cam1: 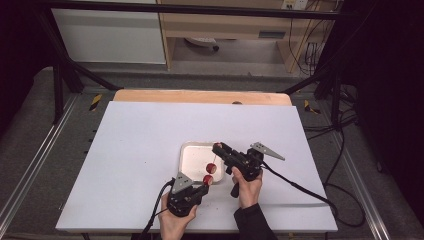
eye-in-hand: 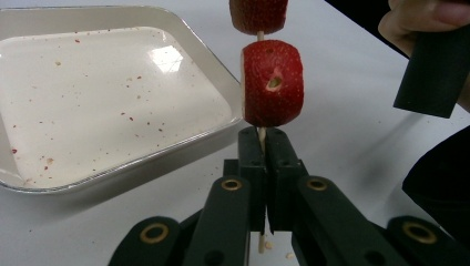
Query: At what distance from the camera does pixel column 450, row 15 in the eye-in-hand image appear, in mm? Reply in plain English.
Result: Looks like 105 mm.
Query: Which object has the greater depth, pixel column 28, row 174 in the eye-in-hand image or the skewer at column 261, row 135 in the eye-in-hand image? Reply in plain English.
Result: Pixel column 28, row 174 in the eye-in-hand image is more distant.
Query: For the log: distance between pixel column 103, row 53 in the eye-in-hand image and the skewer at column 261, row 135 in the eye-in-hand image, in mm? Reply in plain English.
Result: It comes to 159 mm.
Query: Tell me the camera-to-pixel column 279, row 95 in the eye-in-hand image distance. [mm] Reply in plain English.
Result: The camera is 78 mm from pixel column 279, row 95 in the eye-in-hand image.
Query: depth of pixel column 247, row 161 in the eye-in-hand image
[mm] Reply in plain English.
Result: Pixel column 247, row 161 in the eye-in-hand image sits about 79 mm away.
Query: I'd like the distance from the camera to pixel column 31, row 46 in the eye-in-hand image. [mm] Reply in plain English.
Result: Approximately 172 mm.
